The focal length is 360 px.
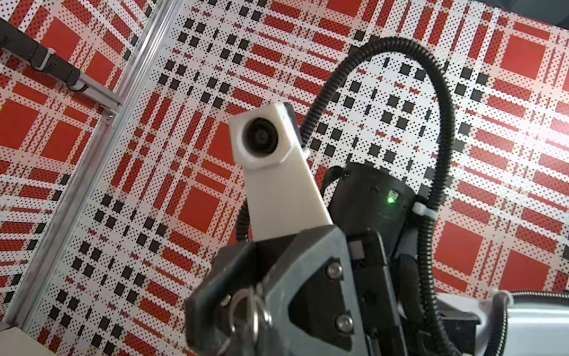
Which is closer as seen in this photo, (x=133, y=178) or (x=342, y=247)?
(x=342, y=247)

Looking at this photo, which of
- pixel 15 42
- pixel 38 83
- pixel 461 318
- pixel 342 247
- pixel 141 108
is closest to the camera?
pixel 342 247

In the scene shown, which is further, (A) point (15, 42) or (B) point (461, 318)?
(A) point (15, 42)

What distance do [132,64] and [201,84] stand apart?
15.9cm

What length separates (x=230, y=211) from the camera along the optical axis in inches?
28.70

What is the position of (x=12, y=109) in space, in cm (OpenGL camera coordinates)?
(-43.5, 10.2, -53.0)

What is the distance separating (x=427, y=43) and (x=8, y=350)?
94.5cm

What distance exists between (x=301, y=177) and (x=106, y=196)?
67.0cm

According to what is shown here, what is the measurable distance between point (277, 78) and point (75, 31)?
1.281 ft

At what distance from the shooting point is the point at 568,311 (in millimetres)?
332

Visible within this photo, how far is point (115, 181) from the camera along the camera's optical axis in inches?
29.64

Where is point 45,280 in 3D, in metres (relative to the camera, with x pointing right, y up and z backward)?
(-0.504, -0.201, -0.731)

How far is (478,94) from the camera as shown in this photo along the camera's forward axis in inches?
28.28

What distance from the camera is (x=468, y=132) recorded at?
2.335 feet

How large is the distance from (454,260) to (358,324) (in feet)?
1.938

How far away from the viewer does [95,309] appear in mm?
727

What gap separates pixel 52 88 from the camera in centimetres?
58.3

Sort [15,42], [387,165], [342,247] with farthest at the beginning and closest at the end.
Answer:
[387,165] → [15,42] → [342,247]

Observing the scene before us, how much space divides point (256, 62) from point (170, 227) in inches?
14.71

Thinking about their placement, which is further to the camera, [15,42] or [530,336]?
[15,42]

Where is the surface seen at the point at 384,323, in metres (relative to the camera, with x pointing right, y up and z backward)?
(0.047, -0.065, -0.184)

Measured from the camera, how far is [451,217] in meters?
0.698

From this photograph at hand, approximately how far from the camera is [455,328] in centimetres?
28.5
